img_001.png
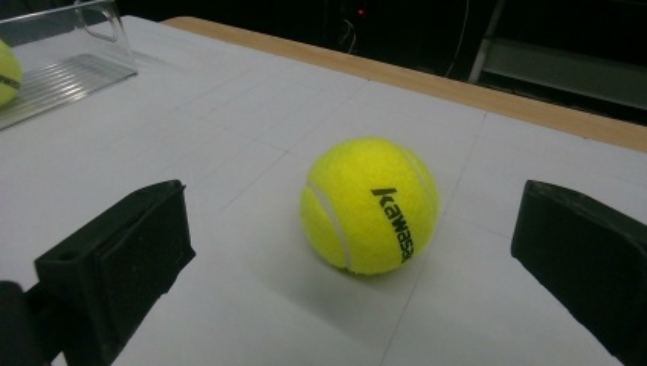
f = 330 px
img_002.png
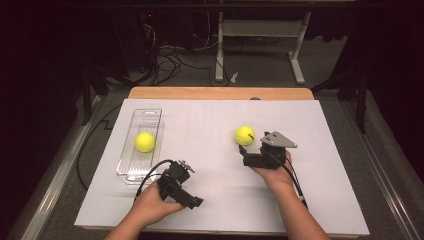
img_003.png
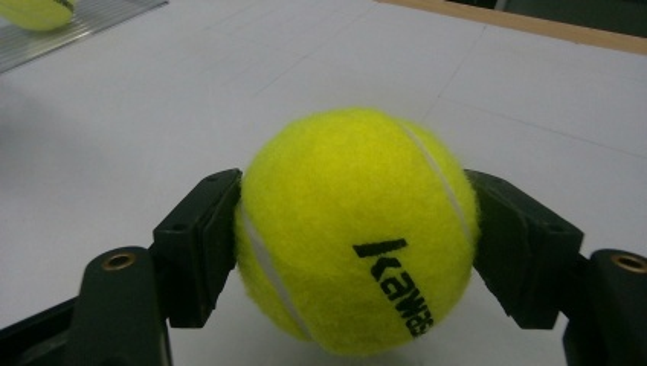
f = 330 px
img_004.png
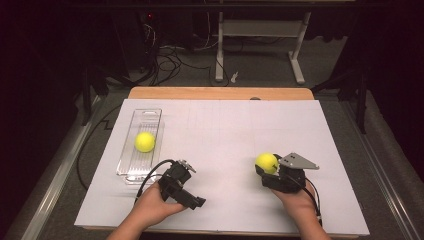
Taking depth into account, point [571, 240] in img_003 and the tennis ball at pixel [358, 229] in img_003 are 0.04 m apart.
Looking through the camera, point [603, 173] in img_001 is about 0.25 m away.
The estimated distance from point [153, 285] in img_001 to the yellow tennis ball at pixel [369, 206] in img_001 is 0.09 m.
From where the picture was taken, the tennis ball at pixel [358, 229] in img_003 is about 0.06 m away.
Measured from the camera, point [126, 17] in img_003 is 0.34 m away.
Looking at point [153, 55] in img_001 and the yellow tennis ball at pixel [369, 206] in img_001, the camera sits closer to the yellow tennis ball at pixel [369, 206] in img_001.
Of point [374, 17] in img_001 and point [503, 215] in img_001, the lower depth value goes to point [503, 215] in img_001.
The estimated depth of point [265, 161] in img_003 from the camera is 0.07 m.
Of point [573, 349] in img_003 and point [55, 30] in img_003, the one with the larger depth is point [55, 30] in img_003.
